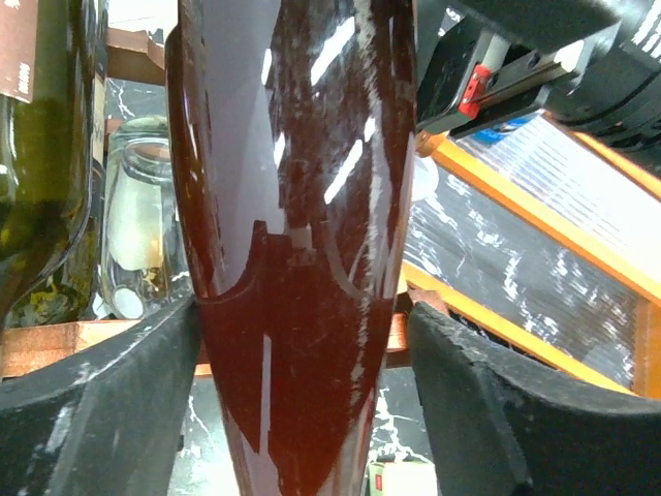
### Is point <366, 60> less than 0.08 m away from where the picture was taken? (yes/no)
No

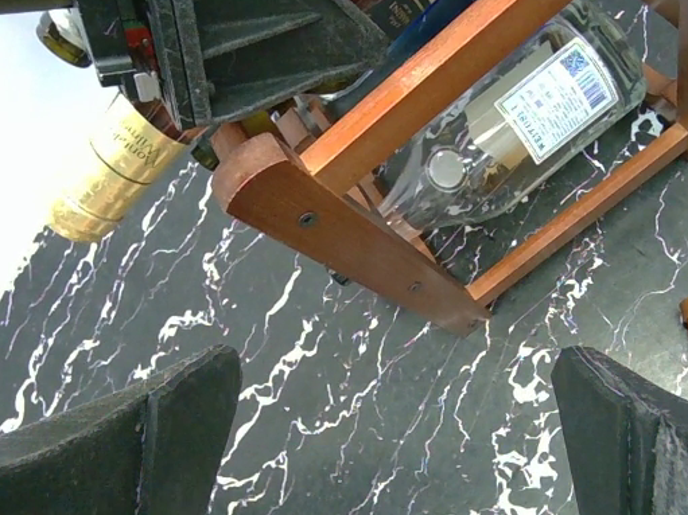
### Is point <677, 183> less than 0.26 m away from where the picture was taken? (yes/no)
No

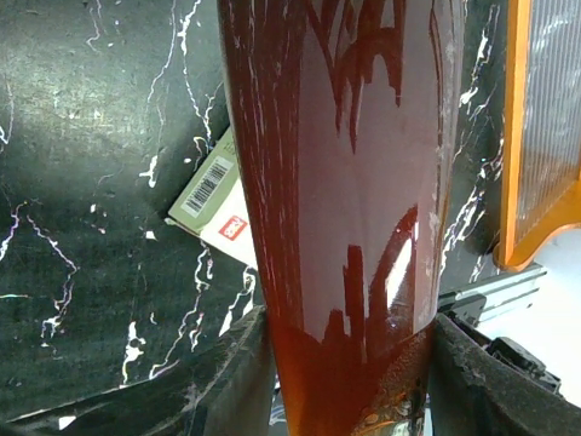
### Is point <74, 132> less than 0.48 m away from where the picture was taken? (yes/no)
Yes

